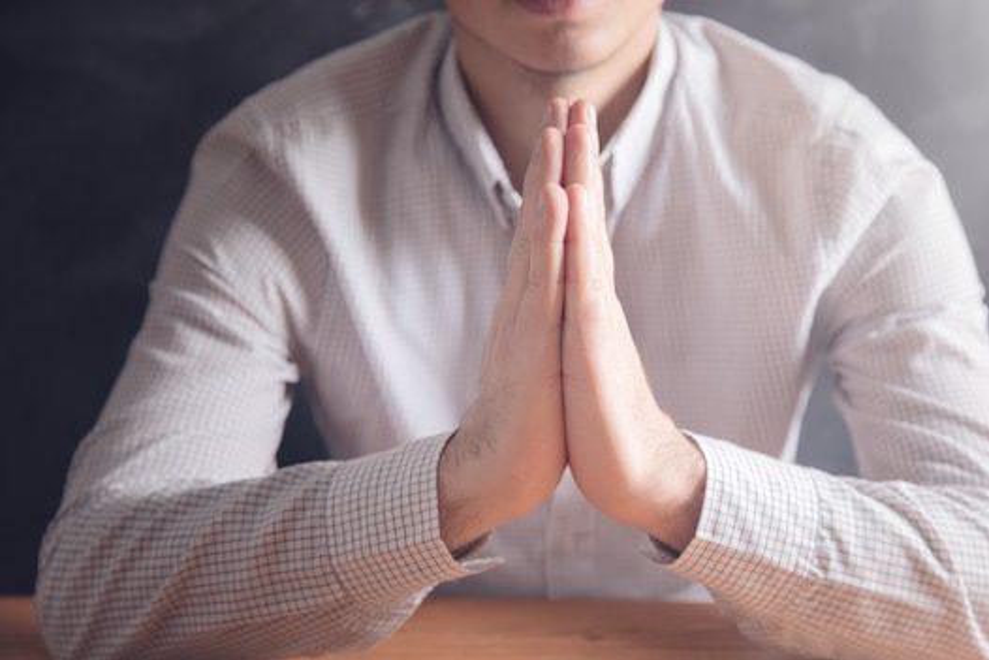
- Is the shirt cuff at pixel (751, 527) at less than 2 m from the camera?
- Yes.
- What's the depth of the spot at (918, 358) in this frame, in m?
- 1.2 m.
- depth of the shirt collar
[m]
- 1.3 m.
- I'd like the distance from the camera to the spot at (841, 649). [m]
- 1.1 m.
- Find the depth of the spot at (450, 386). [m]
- 1.3 m.
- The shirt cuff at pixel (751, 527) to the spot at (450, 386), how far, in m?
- 0.3 m.
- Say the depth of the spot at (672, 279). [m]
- 1.3 m.
